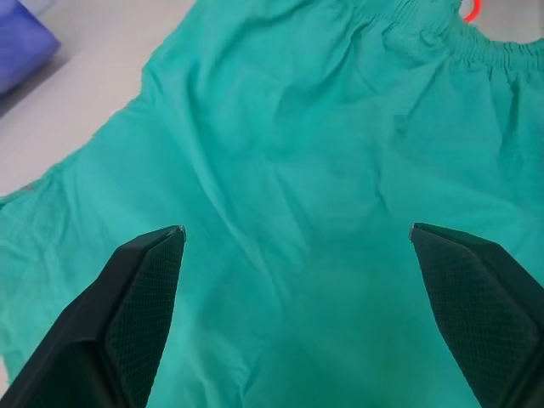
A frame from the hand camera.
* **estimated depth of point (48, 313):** 19.0 centimetres
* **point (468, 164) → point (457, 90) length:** 6.4 centimetres
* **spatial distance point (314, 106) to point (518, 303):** 19.9 centimetres
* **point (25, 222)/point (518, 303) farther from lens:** Point (25, 222)
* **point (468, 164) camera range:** 18.6 centimetres
